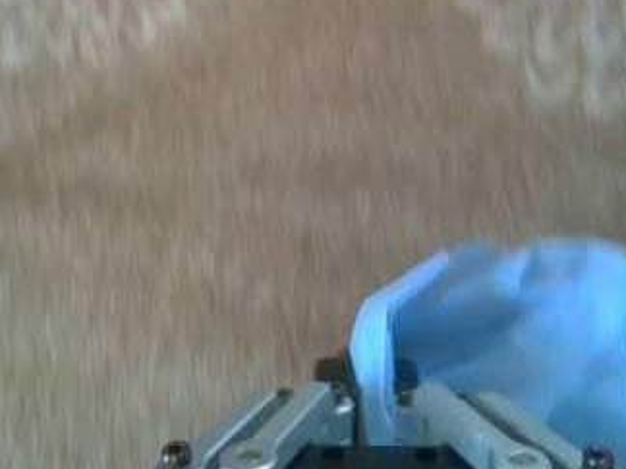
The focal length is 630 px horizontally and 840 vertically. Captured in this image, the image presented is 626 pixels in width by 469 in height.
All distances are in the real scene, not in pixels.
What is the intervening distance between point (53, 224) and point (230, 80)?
16.6cm

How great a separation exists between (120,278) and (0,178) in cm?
12.2

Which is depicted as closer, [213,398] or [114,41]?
[213,398]

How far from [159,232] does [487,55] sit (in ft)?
1.00

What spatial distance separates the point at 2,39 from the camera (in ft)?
1.80

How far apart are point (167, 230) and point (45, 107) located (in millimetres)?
143

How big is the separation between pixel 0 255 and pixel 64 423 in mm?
114

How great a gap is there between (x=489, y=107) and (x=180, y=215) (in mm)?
265

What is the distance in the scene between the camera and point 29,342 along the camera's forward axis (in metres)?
0.44

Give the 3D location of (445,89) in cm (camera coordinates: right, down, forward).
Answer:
(11.5, -9.4, 53.4)

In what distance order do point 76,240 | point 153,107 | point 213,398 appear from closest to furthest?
point 213,398, point 76,240, point 153,107

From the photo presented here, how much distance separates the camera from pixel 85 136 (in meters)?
0.51

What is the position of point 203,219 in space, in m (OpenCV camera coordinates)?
(-0.082, -0.010, 0.481)

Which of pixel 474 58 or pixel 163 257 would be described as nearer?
pixel 163 257

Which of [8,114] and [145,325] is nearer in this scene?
[145,325]

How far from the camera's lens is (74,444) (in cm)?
41.4

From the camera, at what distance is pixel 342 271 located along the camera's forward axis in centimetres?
46.6

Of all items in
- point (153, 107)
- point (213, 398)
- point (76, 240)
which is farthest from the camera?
point (153, 107)

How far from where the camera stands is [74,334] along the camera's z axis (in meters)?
0.44

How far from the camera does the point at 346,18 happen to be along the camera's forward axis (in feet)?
1.86

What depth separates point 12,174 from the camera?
494 millimetres

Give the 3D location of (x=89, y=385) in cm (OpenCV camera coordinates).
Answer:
(-14.7, 7.4, 42.9)

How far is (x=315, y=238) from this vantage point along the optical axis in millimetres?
476
